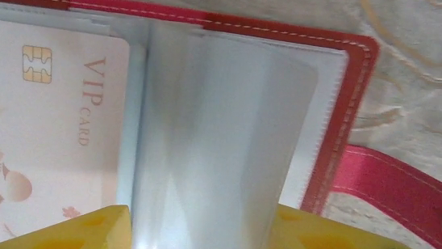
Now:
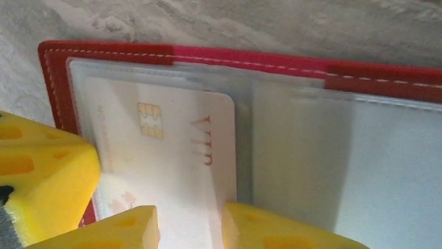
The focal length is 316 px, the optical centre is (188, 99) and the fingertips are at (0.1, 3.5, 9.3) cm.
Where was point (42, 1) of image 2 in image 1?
out of view
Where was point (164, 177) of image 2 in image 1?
[46, 123]
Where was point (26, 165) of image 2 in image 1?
out of view
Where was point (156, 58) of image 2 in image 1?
[48, 2]
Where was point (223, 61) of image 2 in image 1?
[121, 9]
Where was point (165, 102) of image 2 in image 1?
[58, 45]
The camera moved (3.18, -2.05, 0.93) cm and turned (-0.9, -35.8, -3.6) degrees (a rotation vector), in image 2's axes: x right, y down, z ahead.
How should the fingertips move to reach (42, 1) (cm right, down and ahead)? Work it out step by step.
Match in image 1: out of view, so can't triangulate
Depth by eye ≈ 11.9 cm
Right of the camera = (x − centre x) × depth / focal length = (42 − 188) × 11.9 / 316 = -5.5 cm
Down from the camera = (y − centre y) × depth / focal length = (1 − 99) × 11.9 / 316 = -3.7 cm
Offset = (right, down, depth) − fingertips = (-5.5, -3.7, 11.9) − (0.1, 3.5, 9.3) = (-5.6, -7.2, 2.6) cm
Is that point where the fingertips would close? no
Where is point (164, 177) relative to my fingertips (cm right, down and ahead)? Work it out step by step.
Match in image 1: (46, 123)
Lens distortion: small
With the camera's turn undone = (46, 123) rotated by (0.9, 35.8, 3.6) degrees = (252, 114)
Shift in x = 252 − 164 = 88 px
Pixels from centre = 252 − 188 = 64 px
Depth = (focal length × move right − pixels from centre × move ahead) / shift = (316 × 3.18 − 64 × 0.93) / 88 = (1004.88 − 59.52) / 88 = 945.36 / 88 = 10.7 cm
Right of the camera = (x − centre x) × depth / focal length = (164 − 188) × 10.7 / 316 = -0.8 cm
Down from the camera = (y − centre y) × depth / focal length = (177 − 99) × 10.7 / 316 = 2.6 cm
Offset = (right, down, depth) − fingertips = (-0.8, 2.6, 10.7) − (0.1, 3.5, 9.3) = (-0.9, -0.9, 1.4) cm
Is that point where the fingertips would close? no
